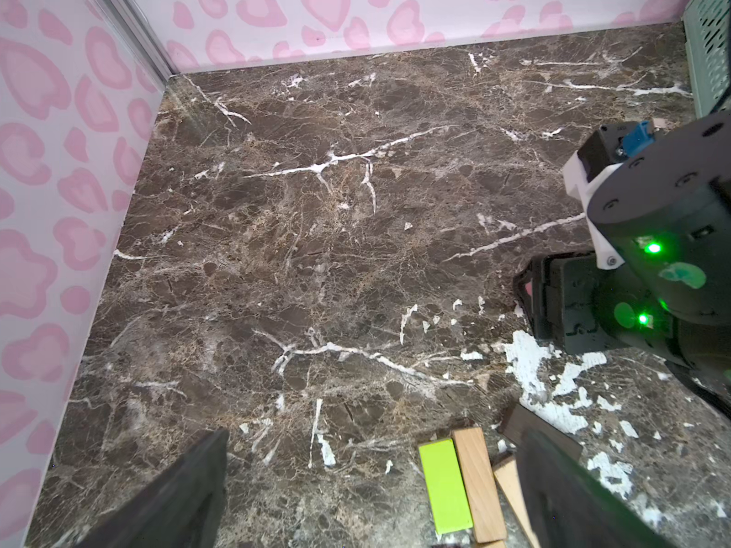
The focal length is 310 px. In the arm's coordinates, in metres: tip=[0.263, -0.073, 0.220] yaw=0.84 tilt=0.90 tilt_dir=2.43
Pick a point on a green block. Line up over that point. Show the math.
Green block: pixel (450, 507)
Where the gripper would land: (380, 430)
Gap right in the picture ≈ 0.057 m
Gap up in the picture ≈ -0.053 m
Picture right, in the arm's axes = (cos(yaw), sin(yaw)) = (cos(0.84), sin(0.84)) = (0.667, 0.745)
Picture up, in the arm's axes = (-sin(yaw), cos(yaw)) = (-0.745, 0.667)
Move = gap right · picture right + gap up · picture up = 0.057 · (0.667, 0.745) + (-0.053) · (-0.745, 0.667) = (0.078, 0.007) m
New position = tip + move = (0.263, -0.073) + (0.078, 0.007) = (0.341, -0.066) m
Length of the move = √(0.078² + 0.007²) = 0.078 m
Lined up already (within 0.02 m)? 0.078 ≥ 0.02, so no
